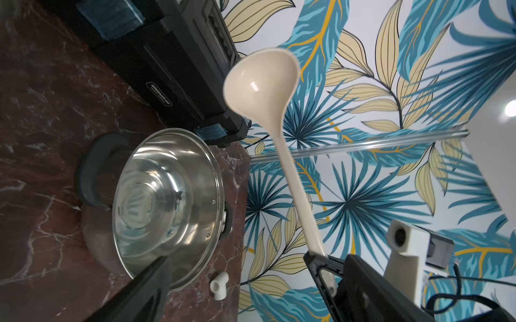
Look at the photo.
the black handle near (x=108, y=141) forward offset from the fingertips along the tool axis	14 centimeters
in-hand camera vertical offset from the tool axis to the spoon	7 centimeters up
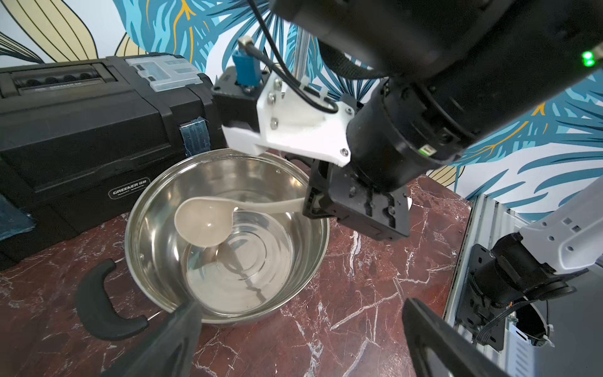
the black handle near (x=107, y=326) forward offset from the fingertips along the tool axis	5 centimeters
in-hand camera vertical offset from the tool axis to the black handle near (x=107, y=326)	10 centimeters down
